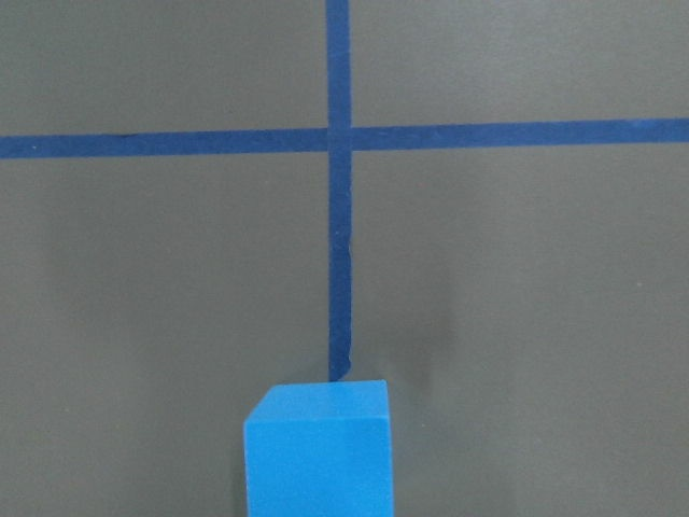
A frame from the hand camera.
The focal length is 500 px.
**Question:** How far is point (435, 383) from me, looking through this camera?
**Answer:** 9.2in

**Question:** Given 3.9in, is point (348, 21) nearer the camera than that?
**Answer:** no

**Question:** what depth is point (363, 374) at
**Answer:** 9.3in

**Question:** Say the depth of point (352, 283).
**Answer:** 9.3in

